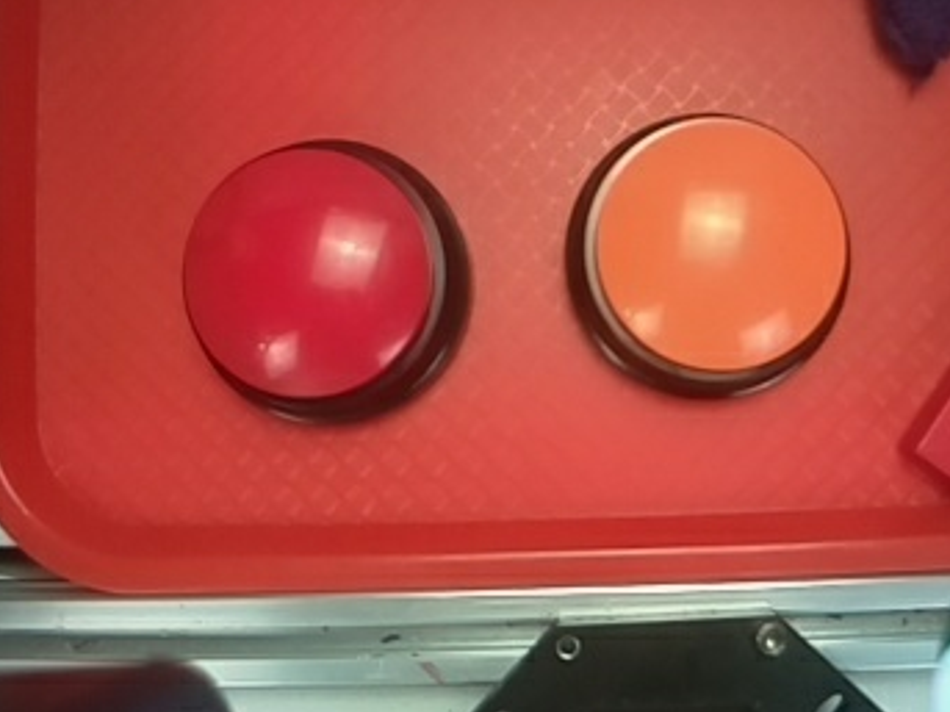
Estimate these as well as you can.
**Question:** How wide is the orange button, so I know how far to open the claw? A rough figure will do.
**Answer:** 8 cm.

**Question:** Could you work out the distance between the orange button at (710, 247) and the tray at (511, 461)? A rough figure will do.
**Answer:** 9 cm.

**Question:** Checking: how far is the tray from my camera right now? A rough figure will do.
**Answer:** 29 cm.

